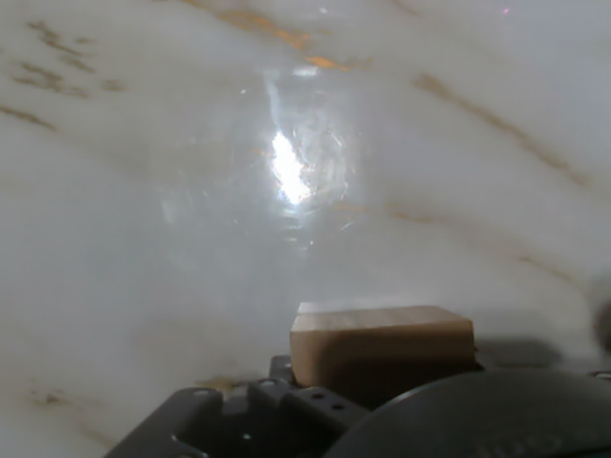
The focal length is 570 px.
Please report the distance between the lens and pixel x=92, y=428. Reply in plain English.
=> I'd estimate 9.7 in.
Determine whether pixel x=38, y=354 is located at a distance greater than 6 in from the camera.
=> Yep.
Say the depth of pixel x=589, y=274. Reply in plain English.
=> About 9.6 in.
How far is pixel x=38, y=354 to pixel x=195, y=291? Reply in plain English.
=> It's about 2.9 in.
Please give distance of pixel x=248, y=214 from pixel x=407, y=117. Reply in plain English.
=> It comes to 3.1 in.
What's the distance between pixel x=82, y=288 and pixel x=589, y=274? Reply in plain English.
=> Around 8.5 in.
pixel x=82, y=288 further than 18 in from cam
=> Nope.
